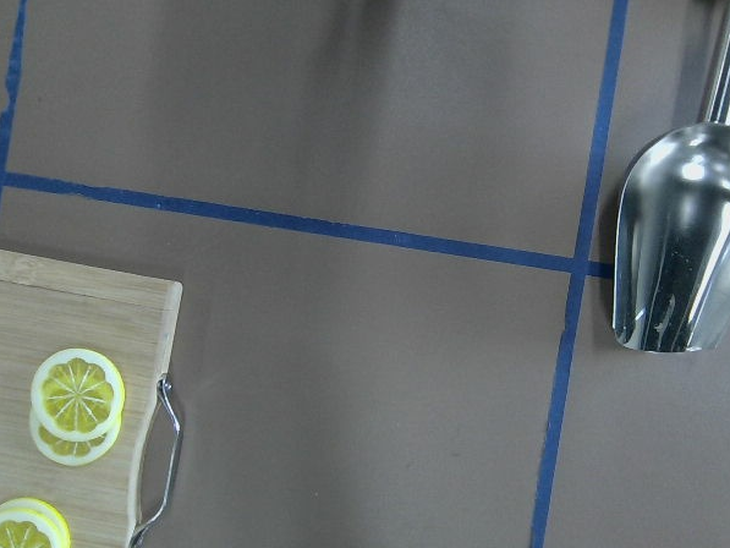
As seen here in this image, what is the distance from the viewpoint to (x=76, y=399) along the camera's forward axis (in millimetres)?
362

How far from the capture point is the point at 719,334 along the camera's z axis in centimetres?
36.1

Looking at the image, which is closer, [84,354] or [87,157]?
[84,354]

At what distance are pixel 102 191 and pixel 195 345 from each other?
0.123 meters

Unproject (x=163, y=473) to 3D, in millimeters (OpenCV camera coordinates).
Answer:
(-136, 135, 384)

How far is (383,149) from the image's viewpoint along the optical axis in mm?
385

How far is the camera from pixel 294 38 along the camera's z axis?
38.5 centimetres

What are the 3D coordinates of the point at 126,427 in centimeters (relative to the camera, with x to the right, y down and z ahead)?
(-15.5, 10.0, 36.9)

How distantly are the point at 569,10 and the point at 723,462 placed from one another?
32.6 cm

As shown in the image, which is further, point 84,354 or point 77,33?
point 77,33

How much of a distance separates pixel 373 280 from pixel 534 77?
0.579 ft

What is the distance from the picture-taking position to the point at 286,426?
0.386 meters

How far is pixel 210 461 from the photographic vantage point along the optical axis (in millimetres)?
386

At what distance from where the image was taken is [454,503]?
15.13 inches

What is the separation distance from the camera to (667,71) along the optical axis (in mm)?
382

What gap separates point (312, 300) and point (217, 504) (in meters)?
0.153

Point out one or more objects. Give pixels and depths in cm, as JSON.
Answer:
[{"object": "metal scoop", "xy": [687, 248], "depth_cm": 35.3}]
